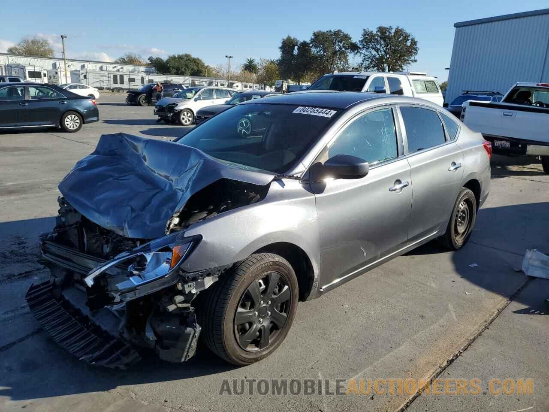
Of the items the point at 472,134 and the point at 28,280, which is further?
the point at 472,134

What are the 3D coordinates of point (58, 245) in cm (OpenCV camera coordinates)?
(-155, 28, 323)

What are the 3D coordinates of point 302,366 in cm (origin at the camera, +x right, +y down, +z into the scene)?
(19, 107, 301)

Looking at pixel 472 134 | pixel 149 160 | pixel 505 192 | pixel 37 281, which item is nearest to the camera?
pixel 149 160

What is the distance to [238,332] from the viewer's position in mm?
2809

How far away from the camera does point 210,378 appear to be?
2855 mm

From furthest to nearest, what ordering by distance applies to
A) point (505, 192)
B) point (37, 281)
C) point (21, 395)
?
point (505, 192) → point (37, 281) → point (21, 395)

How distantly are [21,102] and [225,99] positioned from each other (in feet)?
28.8

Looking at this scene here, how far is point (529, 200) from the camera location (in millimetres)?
7801

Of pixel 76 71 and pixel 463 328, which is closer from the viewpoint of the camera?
pixel 463 328

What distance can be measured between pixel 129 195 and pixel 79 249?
0.57 m

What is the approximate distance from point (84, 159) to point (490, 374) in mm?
3425

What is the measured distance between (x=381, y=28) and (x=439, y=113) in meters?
54.5

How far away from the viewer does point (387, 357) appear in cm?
315

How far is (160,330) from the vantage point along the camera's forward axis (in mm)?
2559

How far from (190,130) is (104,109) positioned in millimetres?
23571

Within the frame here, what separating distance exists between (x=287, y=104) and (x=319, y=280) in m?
1.62

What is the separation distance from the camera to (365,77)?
11.8 m

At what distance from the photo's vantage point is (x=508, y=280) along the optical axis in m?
4.55

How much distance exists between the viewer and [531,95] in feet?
37.1

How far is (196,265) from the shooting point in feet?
8.30

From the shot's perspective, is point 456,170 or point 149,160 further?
point 456,170

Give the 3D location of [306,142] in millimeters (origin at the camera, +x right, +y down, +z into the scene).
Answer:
(245, -485, 3455)
